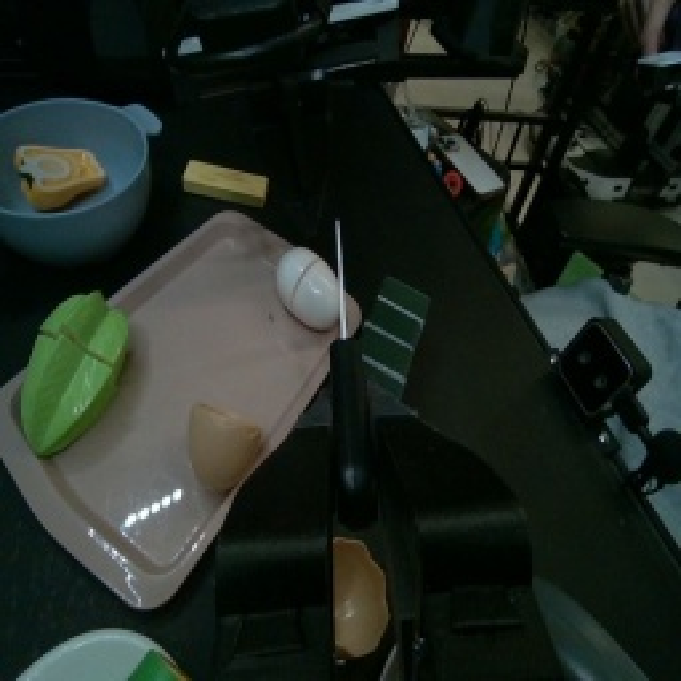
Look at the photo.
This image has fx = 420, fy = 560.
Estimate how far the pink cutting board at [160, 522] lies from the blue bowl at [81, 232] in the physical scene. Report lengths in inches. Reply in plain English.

Straight-line distance, the blue bowl at [81, 232] to the pink cutting board at [160, 522]: 7.4 inches.

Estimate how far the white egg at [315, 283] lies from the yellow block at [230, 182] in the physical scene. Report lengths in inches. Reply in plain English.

Straight-line distance, the yellow block at [230, 182] to the white egg at [315, 283]: 6.7 inches.

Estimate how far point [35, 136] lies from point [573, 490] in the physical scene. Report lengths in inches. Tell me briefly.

Straight-line distance, point [573, 490] to point [35, 136]: 20.8 inches.

